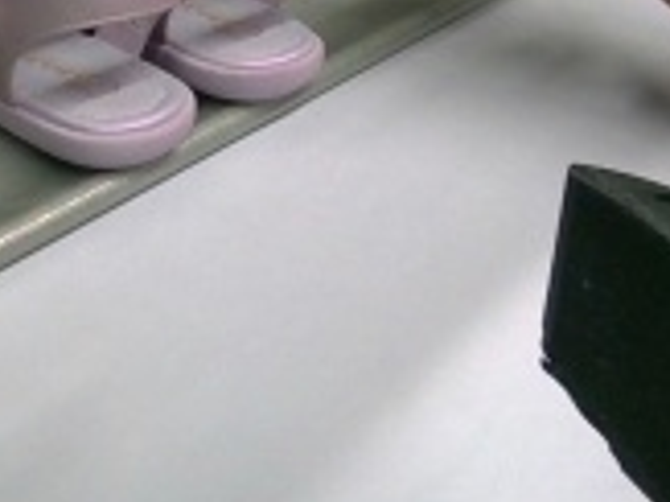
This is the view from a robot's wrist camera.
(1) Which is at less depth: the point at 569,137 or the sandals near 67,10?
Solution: The sandals near 67,10
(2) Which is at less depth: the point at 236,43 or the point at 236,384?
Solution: The point at 236,384
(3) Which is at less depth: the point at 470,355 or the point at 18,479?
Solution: The point at 18,479
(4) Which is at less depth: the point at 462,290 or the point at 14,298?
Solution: The point at 14,298
